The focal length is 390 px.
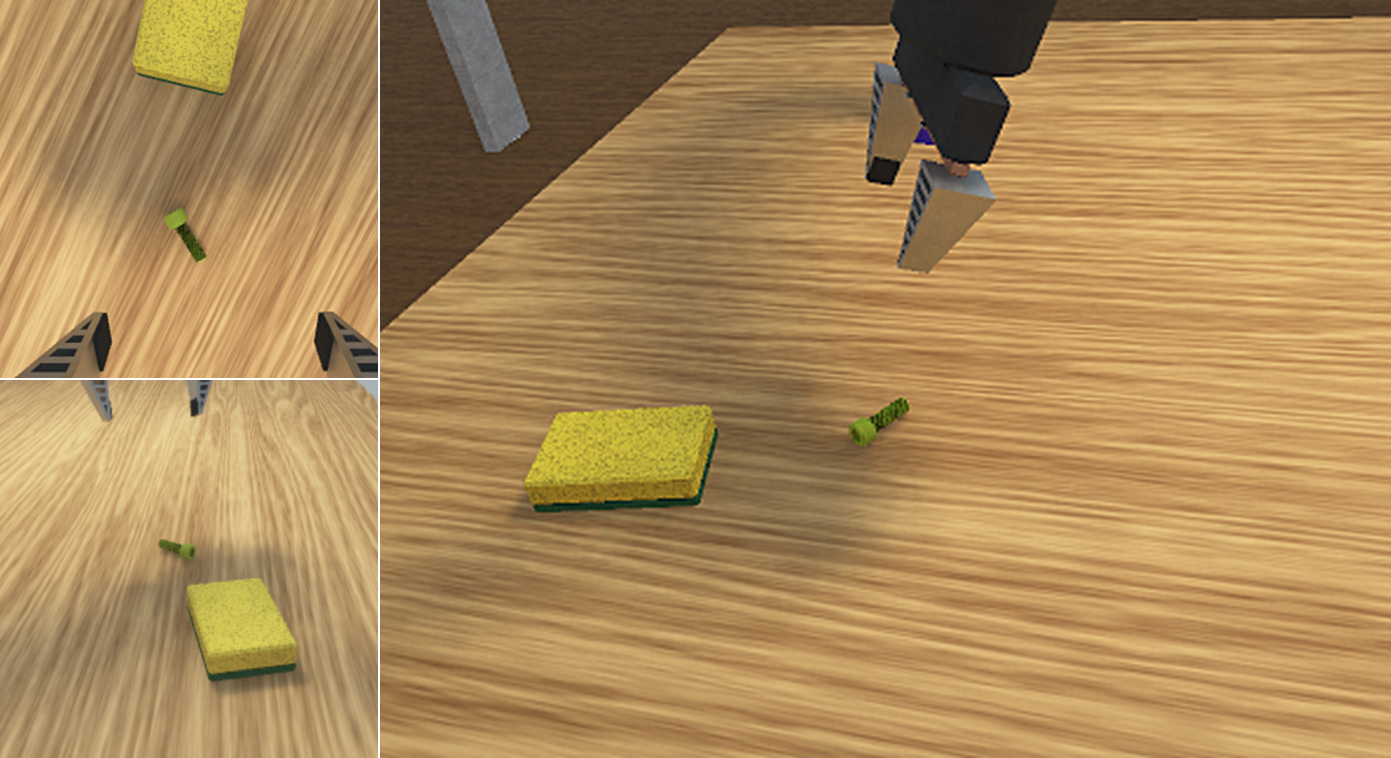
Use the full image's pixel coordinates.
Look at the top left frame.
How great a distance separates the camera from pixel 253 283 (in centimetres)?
28.3

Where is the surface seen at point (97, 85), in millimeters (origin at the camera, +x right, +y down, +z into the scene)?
(-63, -71, 283)

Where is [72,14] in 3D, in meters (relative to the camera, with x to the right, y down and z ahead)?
(-0.079, -0.118, 0.283)

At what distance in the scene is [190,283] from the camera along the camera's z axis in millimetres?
282

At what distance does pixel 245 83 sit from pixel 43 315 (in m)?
0.223

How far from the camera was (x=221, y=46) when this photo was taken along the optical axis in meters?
0.260

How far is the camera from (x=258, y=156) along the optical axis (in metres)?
0.284

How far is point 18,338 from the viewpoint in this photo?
28.0 cm

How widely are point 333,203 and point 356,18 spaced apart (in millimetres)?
133

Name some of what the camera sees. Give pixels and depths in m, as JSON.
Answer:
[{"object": "bolt", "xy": [184, 232], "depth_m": 0.272}, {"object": "sponge", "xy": [195, 1], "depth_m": 0.260}]

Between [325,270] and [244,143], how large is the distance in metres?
0.113

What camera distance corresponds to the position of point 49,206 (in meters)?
0.282

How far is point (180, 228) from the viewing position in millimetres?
271

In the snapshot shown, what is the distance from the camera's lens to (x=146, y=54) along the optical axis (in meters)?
0.259
